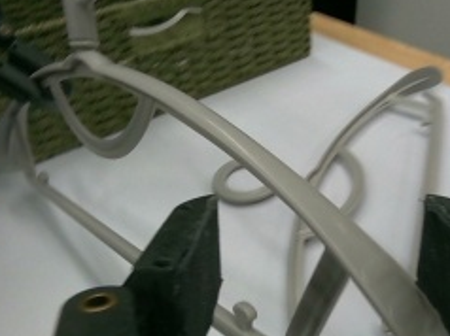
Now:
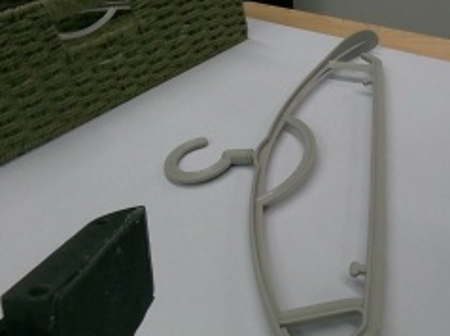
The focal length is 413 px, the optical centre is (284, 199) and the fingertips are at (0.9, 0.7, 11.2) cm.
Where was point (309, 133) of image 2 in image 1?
[359, 167]
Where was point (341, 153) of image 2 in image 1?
[388, 194]
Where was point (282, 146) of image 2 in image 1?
[331, 178]
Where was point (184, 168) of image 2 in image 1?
[231, 186]
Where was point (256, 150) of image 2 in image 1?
[305, 178]
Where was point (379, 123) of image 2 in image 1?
[431, 169]
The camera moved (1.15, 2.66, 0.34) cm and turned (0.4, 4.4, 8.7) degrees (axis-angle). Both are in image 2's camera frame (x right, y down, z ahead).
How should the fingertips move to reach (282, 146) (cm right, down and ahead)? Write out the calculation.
Match in image 1: (331, 178)
Lens distortion: small
With the camera's turn undone = (331, 178) rotated by (-0.4, -4.4, -8.7) degrees = (296, 177)
Shift in y = 177 − 146 = 31 px
Pixels from centre = 177 − 199 = -22 px
Depth = (focal length × move down − pixels from centre × move ahead) / shift = (413 × 2.66 − (-22) × 0.34) / 31 = (1098.58 − (-7.48)) / 31 = 1106.06 / 31 = 35.7 cm
Right of the camera = (x − centre x) × depth / focal length = (282 − 284) × 35.7 / 413 = -0.2 cm
Down from the camera = (y − centre y) × depth / focal length = (146 − 199) × 35.7 / 413 = -4.6 cm
Offset = (right, down, depth) − fingertips = (-0.2, -4.6, 35.7) − (0.9, 0.7, 11.2) = (-1.1, -5.3, 24.5) cm
Between the fingers? no
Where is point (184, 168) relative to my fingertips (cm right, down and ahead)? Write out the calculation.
Match in image 1: (231, 186)
Lens distortion: small
With the camera's turn undone = (231, 186) rotated by (-0.4, -4.4, -8.7) degrees = (197, 199)
Shift in y = 199 − 168 = 31 px
Pixels from centre = 199 − 199 = 0 px
Depth = (focal length × move down − pixels from centre × move ahead) / shift = (413 × 2.66 − 0 × 0.34) / 31 = (1098.58 − 0) / 31 = 1098.58 / 31 = 35.4 cm
Right of the camera = (x − centre x) × depth / focal length = (184 − 284) × 35.4 / 413 = -8.6 cm
Down from the camera = (y − centre y) × depth / focal length = (168 − 199) × 35.4 / 413 = -2.7 cm
Offset = (right, down, depth) − fingertips = (-8.6, -2.7, 35.4) − (0.9, 0.7, 11.2) = (-9.5, -3.4, 24.2) cm
Between the fingers? no
